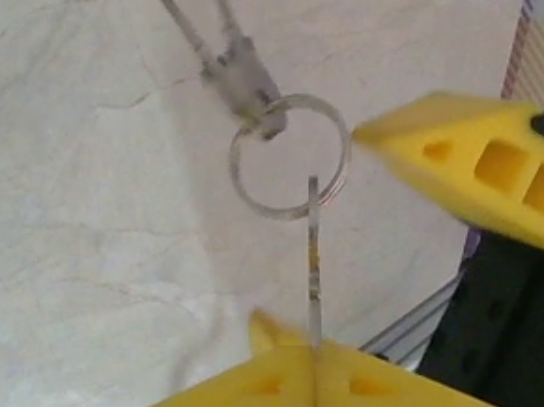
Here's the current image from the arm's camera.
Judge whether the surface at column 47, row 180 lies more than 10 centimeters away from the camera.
Yes.

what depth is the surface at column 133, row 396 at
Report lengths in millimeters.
383 millimeters.

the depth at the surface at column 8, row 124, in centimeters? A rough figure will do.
26 centimeters.

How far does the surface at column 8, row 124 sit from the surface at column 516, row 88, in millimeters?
593 millimeters.

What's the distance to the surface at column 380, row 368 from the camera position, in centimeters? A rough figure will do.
8 centimeters.

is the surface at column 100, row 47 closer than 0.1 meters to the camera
No.

